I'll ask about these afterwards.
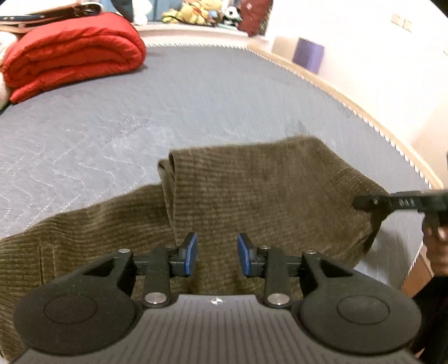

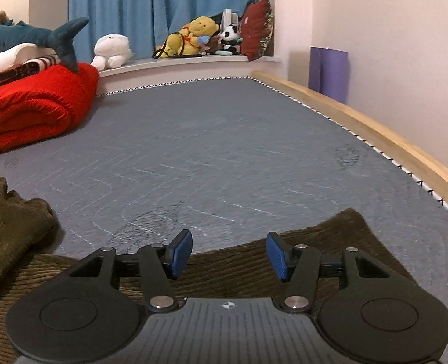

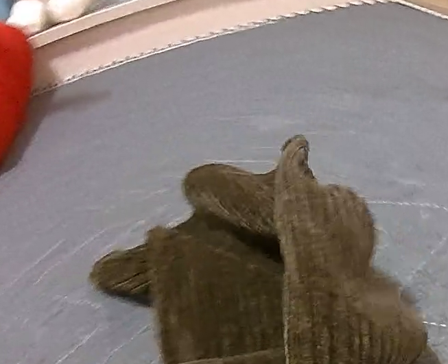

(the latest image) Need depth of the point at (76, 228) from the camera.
497 millimetres.

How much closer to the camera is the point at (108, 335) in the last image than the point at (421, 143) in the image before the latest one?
276 millimetres.

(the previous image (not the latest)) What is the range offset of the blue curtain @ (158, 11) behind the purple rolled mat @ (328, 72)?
511 millimetres.

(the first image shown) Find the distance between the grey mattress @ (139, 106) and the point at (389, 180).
748 millimetres.

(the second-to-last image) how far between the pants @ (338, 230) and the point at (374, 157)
288 millimetres.

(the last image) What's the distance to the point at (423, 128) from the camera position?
487 millimetres.

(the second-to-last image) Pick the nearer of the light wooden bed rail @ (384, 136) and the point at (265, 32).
The light wooden bed rail @ (384, 136).

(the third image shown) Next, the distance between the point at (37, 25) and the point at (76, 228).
917 millimetres.

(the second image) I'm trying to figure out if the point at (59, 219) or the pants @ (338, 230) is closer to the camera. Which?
The pants @ (338, 230).

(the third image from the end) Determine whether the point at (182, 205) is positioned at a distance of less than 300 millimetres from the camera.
Yes.

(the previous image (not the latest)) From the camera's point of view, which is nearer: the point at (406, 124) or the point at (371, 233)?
The point at (371, 233).

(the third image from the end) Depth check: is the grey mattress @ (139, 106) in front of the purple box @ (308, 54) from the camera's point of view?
Yes.

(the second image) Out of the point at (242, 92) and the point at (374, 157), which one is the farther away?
The point at (242, 92).

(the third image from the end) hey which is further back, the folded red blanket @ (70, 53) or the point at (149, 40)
The point at (149, 40).

